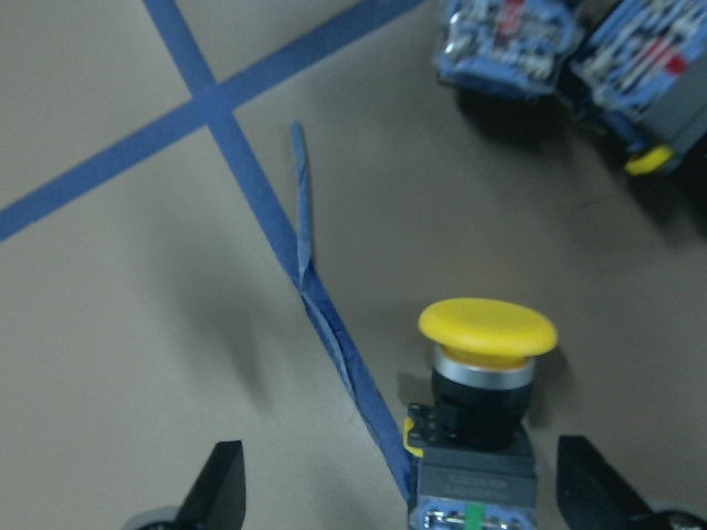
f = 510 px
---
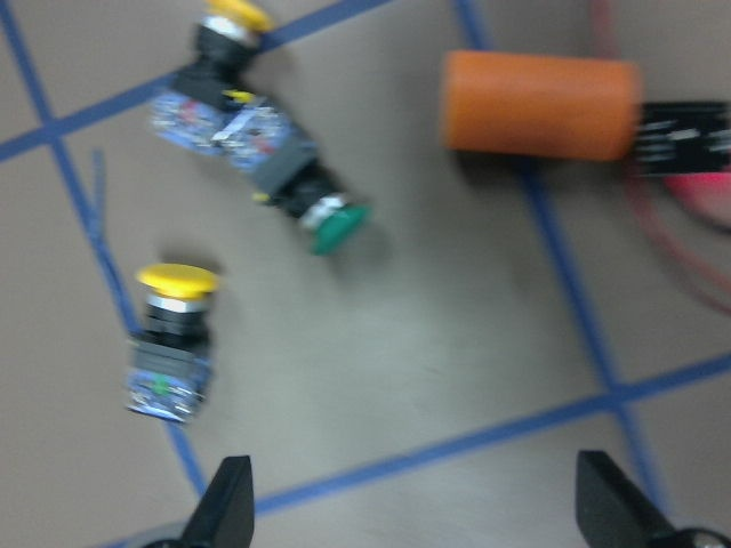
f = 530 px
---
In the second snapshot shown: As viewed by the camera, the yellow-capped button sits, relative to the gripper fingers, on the left.
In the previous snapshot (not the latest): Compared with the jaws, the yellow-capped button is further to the right in the image.
